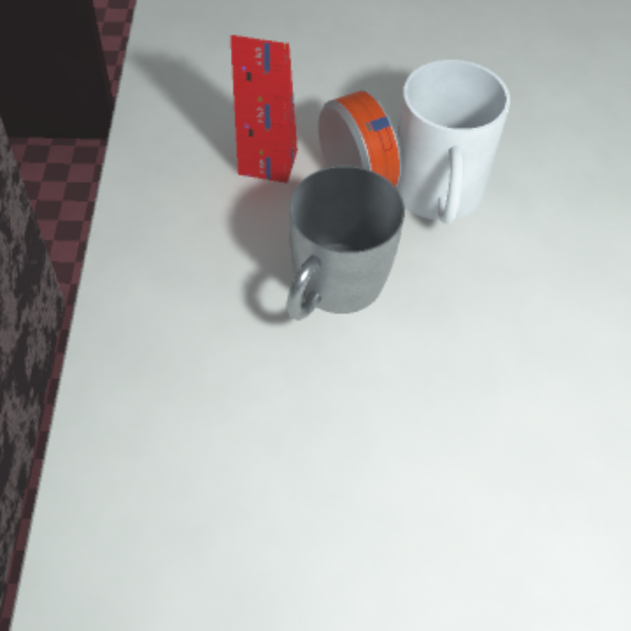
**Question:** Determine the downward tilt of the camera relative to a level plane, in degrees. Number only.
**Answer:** 56

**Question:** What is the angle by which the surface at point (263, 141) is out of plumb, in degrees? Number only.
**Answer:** 0

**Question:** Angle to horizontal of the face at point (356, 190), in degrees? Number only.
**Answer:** 88

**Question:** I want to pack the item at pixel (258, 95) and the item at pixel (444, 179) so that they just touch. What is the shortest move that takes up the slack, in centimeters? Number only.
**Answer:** 8.4

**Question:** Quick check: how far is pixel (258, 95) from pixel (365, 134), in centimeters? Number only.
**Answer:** 8.7

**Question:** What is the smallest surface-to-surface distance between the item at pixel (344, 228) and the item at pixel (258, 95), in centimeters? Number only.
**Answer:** 6.8

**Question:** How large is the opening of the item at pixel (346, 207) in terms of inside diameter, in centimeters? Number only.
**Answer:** 7.9

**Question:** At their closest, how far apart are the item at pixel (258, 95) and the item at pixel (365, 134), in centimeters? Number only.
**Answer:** 1.9

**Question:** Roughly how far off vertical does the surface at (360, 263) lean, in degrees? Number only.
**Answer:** 1

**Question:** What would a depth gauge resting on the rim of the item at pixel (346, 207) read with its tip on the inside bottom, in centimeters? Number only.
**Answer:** 8.1

